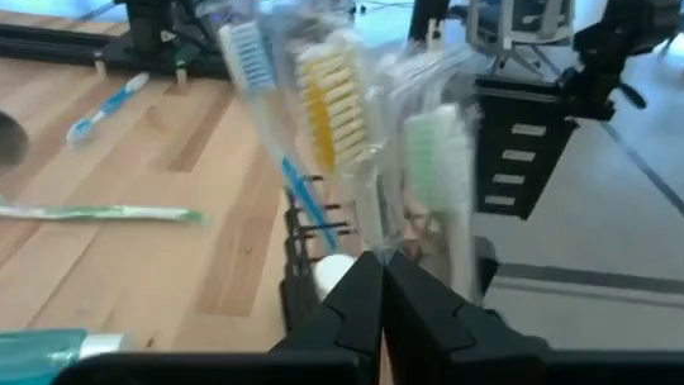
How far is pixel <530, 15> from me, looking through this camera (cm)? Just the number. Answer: 204.2
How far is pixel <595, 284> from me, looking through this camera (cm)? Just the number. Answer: 149.3
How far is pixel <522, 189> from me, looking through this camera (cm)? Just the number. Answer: 63.0
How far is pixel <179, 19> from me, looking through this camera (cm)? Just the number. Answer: 55.1
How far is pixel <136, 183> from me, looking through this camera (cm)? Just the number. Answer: 37.1
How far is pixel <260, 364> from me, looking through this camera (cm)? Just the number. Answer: 3.5
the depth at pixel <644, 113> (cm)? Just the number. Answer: 279.2
